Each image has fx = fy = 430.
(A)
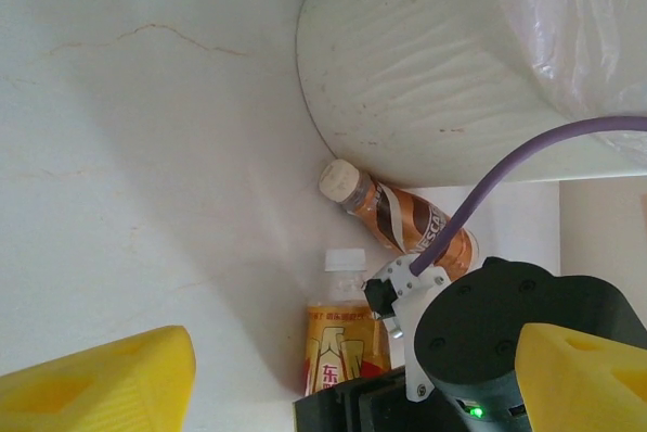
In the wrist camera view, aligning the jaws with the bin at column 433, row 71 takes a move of 0.05 m right and 0.03 m up.
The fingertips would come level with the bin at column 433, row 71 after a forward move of 0.17 m.
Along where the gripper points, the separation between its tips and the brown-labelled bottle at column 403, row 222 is 0.23 m.
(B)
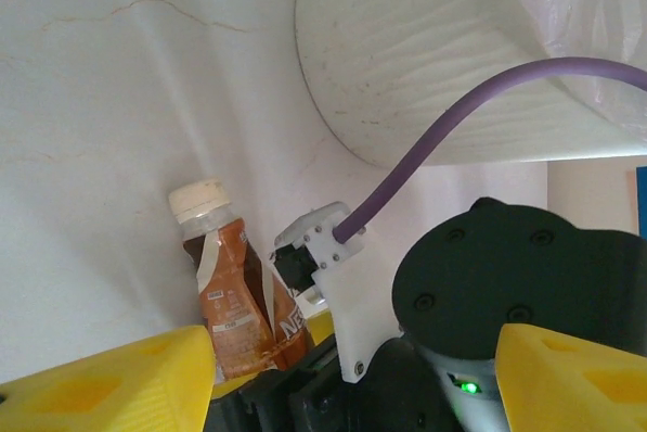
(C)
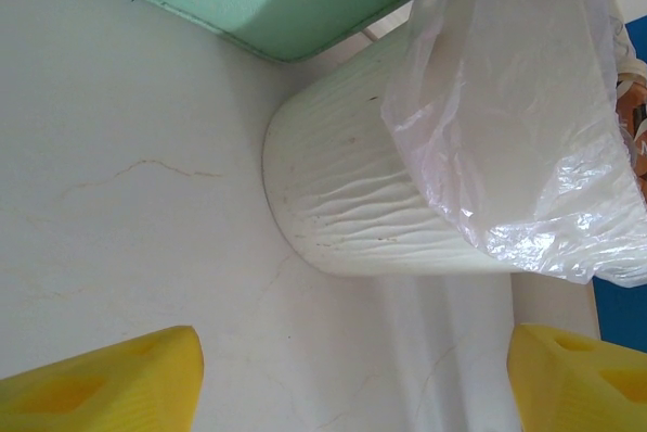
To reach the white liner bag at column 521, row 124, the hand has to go right.
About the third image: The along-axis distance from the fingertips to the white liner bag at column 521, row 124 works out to 0.14 m.
